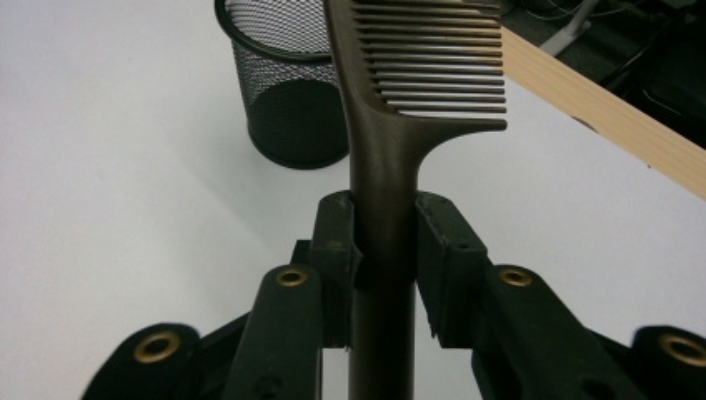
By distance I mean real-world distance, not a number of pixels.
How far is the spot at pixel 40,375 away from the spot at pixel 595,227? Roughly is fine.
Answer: approx. 34 cm
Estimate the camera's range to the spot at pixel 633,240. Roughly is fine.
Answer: approx. 25 cm
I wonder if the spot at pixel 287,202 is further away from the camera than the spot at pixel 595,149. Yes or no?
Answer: no
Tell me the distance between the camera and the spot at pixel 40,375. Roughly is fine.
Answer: approx. 18 cm
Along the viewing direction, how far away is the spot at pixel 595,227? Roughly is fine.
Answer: approx. 26 cm
